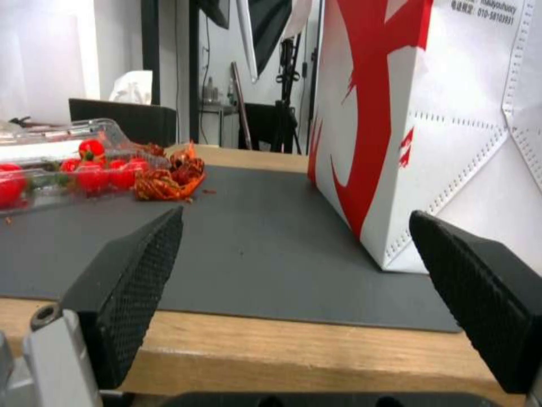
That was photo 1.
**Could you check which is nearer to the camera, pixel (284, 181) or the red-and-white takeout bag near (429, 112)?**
the red-and-white takeout bag near (429, 112)

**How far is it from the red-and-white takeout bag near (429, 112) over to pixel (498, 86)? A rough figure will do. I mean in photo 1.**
60 mm

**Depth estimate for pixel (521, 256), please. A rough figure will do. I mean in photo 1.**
232 mm

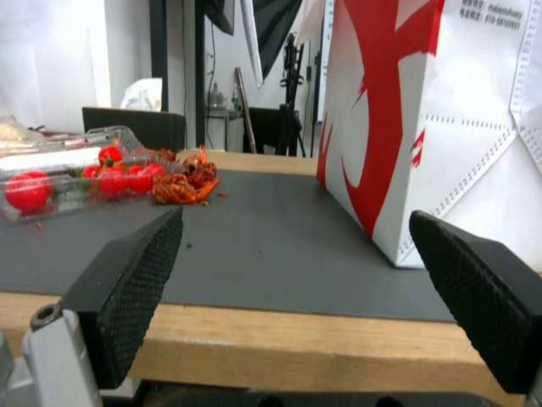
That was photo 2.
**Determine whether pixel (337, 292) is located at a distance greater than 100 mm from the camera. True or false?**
true

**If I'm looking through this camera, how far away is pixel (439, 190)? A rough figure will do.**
221 mm

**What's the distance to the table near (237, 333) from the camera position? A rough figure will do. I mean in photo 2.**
155 mm

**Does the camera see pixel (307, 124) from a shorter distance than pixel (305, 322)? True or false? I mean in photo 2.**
false

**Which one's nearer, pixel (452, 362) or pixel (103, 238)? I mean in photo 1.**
pixel (452, 362)

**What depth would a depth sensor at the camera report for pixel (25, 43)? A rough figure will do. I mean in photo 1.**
693 mm

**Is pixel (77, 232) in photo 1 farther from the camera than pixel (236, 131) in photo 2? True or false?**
false

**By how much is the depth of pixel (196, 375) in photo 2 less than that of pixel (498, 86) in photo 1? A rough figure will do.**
56 mm

